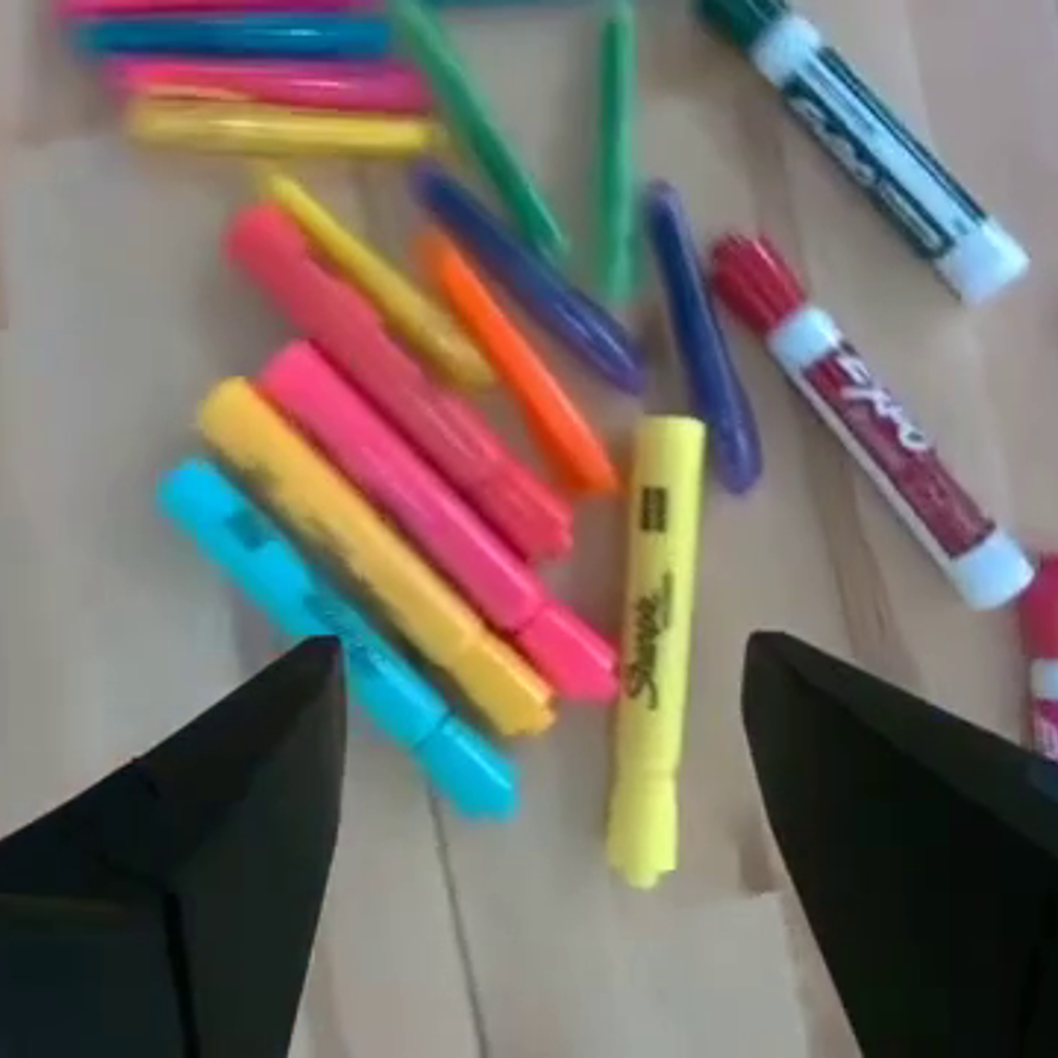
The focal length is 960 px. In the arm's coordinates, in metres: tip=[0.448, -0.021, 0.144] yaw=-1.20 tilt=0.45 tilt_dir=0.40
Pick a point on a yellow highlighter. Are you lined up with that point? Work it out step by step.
Yellow highlighter: pixel (415, 318)
Going straight down, the gripper lands at: (521, 643)
Gap right in the image ~ -0.029 m
Gap up in the image ~ 0.086 m
Image right, in the arm's axes = (cos(yaw), sin(yaw)) = (cos(-1.20), sin(-1.20)) = (0.362, -0.932)
Image up, in the arm's axes = (-sin(yaw), cos(yaw)) = (0.932, 0.362)
Move = gap right * image right + gap up * image up = -0.029 * (0.362, -0.932) + 0.086 * (0.932, 0.362) = (0.070, 0.058) m
Goal = tip + move = (0.448, -0.021) + (0.070, 0.058) = (0.518, 0.037) m
Distance to move = sqrt(0.070**2 + 0.058**2) = 0.091 m
Lined up (within 0.02 m)? 0.091 >= 0.02, so no
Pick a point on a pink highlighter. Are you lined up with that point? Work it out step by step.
Pink highlighter: pixel (298, 380)
Going straight down, the gripper lands at: (521, 643)
Gap right in the image ~ -0.057 m
Gap up in the image ~ 0.067 m
Image right, in the arm's axes = (cos(yaw), sin(yaw)) = (cos(-1.20), sin(-1.20)) = (0.362, -0.932)
Image up, in the arm's axes = (-sin(yaw), cos(yaw)) = (0.932, 0.362)
Move = gap right * image right + gap up * image up = -0.057 * (0.362, -0.932) + 0.067 * (0.932, 0.362) = (0.042, 0.077) m
Goal = tip + move = (0.448, -0.021) + (0.042, 0.077) = (0.490, 0.056) m
Distance to move = sqrt(0.042**2 + 0.077**2) = 0.088 m
Lined up (within 0.02 m)? 0.088 >= 0.02, so no
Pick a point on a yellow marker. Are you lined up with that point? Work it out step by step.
Yellow marker: pixel (248, 430)
Going straight down, the gripper lands at: (521, 643)
Gap right in the image ~ -0.070 m
Gap up in the image ~ 0.054 m
Image right, in the arm's axes = (cos(yaw), sin(yaw)) = (cos(-1.20), sin(-1.20)) = (0.362, -0.932)
Image up, in the arm's axes = (-sin(yaw), cos(yaw)) = (0.932, 0.362)
Move = gap right * image right + gap up * image up = -0.070 * (0.362, -0.932) + 0.054 * (0.932, 0.362) = (0.025, 0.085) m
Goal = tip + move = (0.448, -0.021) + (0.025, 0.085) = (0.473, 0.064) m
Distance to move = sqrt(0.025**2 + 0.085**2) = 0.089 m
Lined up (within 0.02 m)? 0.089 >= 0.02, so no
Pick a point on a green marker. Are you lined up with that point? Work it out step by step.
Green marker: pixel (442, 60)
Going straight down, the gripper lands at: (521, 643)
Gap right in the image ~ -0.022 m
Gap up in the image ~ 0.160 m
Image right, in the arm's axes = (cos(yaw), sin(yaw)) = (cos(-1.20), sin(-1.20)) = (0.362, -0.932)
Image up, in the arm's axes = (-sin(yaw), cos(yaw)) = (0.932, 0.362)
Move = gap right * image right + gap up * image up = -0.022 * (0.362, -0.932) + 0.160 * (0.932, 0.362) = (0.141, 0.078) m
Goal = tip + move = (0.448, -0.021) + (0.141, 0.078) = (0.589, 0.057) m
Distance to move = sqrt(0.141**2 + 0.078**2) = 0.161 m
Lined up (within 0.02 m)? 0.161 >= 0.02, so no
